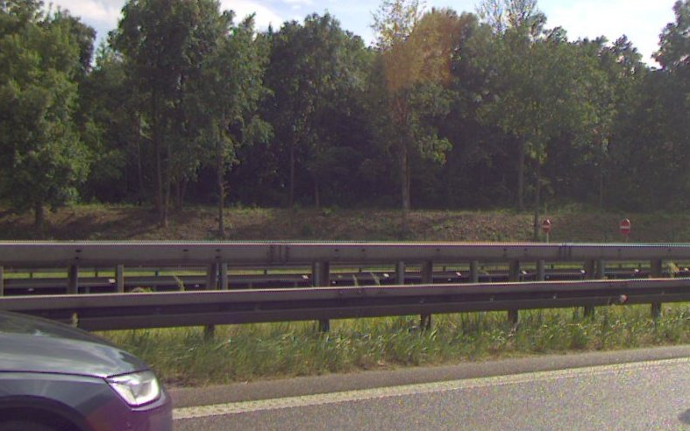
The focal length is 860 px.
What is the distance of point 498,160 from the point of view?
80.3 m

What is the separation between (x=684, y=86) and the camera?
66096 millimetres

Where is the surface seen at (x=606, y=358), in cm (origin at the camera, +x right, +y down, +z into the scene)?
(281, 148, 943)

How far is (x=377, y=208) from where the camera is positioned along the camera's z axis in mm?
63543

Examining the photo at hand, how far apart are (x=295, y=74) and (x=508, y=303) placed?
64.9m

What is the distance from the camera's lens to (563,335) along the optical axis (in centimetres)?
990

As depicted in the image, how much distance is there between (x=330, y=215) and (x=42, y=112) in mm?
21984

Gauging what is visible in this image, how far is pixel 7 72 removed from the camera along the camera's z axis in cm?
4732

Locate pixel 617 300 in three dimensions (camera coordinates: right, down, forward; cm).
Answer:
(353, 107, 1137)

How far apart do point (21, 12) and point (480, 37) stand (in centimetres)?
3548

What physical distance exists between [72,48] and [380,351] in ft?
147

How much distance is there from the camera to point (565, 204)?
74.3m

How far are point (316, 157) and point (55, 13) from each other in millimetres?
24230

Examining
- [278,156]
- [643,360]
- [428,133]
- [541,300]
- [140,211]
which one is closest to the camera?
[643,360]

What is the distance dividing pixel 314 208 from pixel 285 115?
38.1ft

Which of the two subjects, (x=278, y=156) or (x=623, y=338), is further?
(x=278, y=156)

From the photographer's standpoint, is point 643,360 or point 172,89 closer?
point 643,360

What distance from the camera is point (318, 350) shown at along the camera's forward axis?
818cm

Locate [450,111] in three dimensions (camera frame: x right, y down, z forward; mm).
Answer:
(8787, -8388, 72859)

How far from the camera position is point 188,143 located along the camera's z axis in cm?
5492

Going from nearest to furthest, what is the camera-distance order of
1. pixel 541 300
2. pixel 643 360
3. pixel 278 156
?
pixel 643 360, pixel 541 300, pixel 278 156

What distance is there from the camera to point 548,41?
192 feet

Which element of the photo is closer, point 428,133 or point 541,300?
point 541,300
